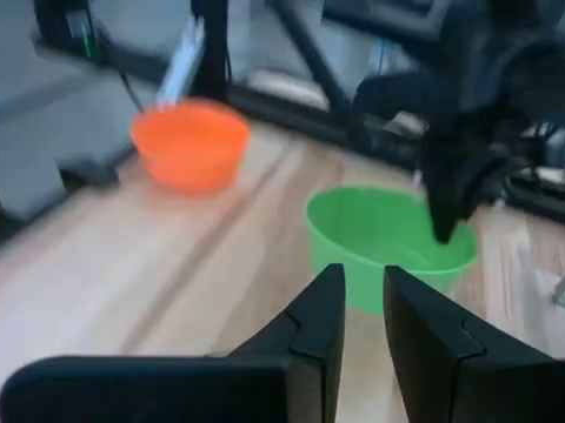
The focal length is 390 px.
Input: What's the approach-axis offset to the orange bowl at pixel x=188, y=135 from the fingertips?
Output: Approximately 34.0cm
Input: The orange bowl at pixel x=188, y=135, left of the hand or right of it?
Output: Left
